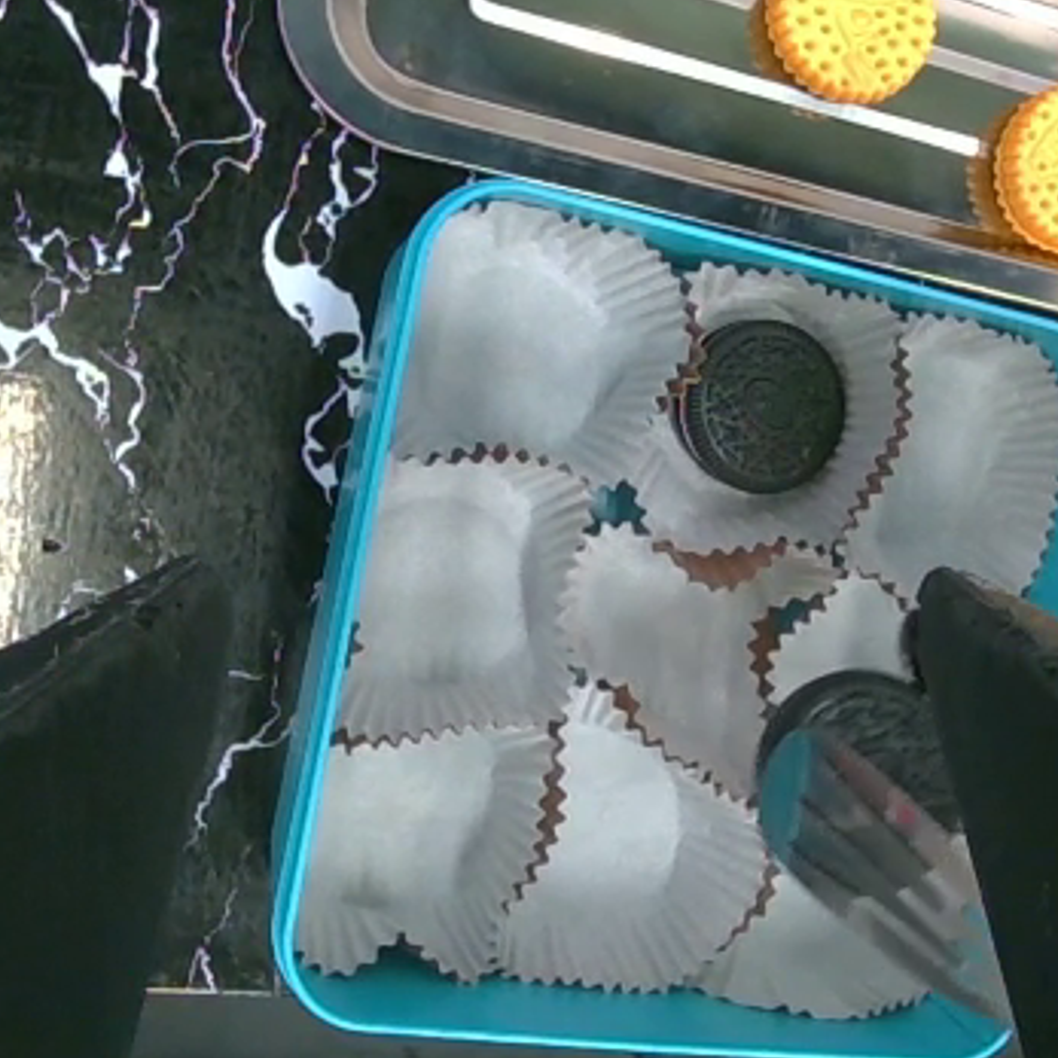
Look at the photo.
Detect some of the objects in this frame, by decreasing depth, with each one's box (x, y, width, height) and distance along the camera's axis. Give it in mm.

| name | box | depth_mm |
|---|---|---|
| white paper baking cup | [393, 201, 299, 284] | 308 |
| white paper baking cup | [765, 573, 141, 131] | 307 |
| white paper baking cup | [695, 872, 232, 149] | 307 |
| white paper baking cup | [631, 265, 272, 287] | 306 |
| white paper baking cup | [296, 729, 259, 253] | 304 |
| white paper baking cup | [564, 527, 268, 269] | 296 |
| white paper baking cup | [500, 689, 265, 302] | 294 |
| white paper baking cup | [335, 460, 253, 278] | 281 |

